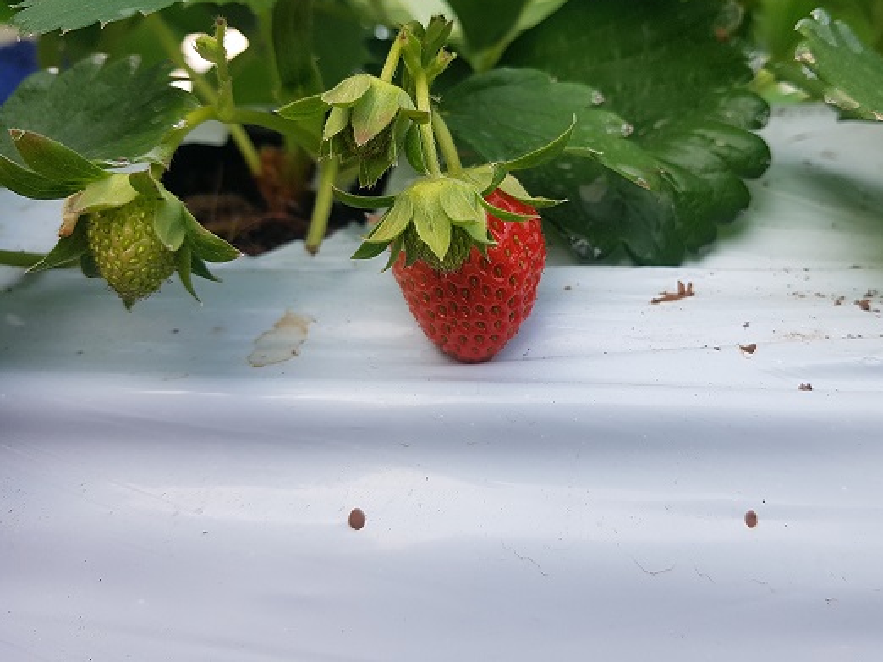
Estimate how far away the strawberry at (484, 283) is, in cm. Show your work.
Edges: (410, 313), (542, 227)
Physical size ≈ 3.7 cm
Apparent size = √((542 − 410)² + (313 − 227)²) = 158 px
Focal length ≈ 770 px
Depth = focal length × physical size ÷ apparent size = 770 × 3.7 ÷ 158 = 18.0 cm
